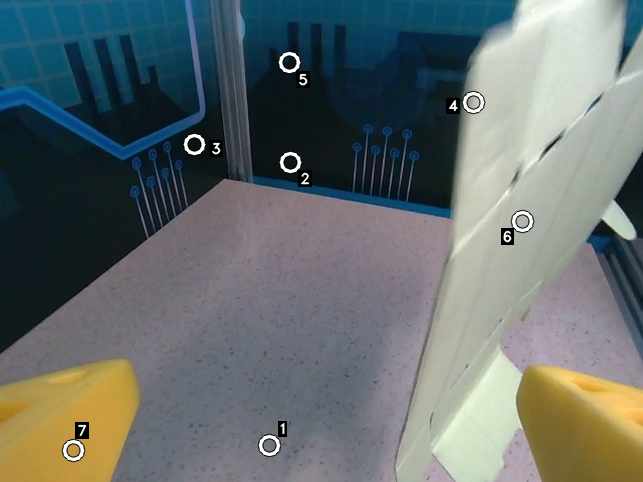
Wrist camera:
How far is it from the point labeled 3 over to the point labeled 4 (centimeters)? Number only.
70.2
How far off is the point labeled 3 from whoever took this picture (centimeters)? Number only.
71.3
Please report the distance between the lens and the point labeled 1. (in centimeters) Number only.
36.3
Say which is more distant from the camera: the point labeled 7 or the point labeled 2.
point labeled 2
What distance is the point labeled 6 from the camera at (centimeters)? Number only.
14.3
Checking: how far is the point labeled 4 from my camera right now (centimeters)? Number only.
7.9
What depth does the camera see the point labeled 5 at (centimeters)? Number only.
71.6
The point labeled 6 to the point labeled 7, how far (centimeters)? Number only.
14.7
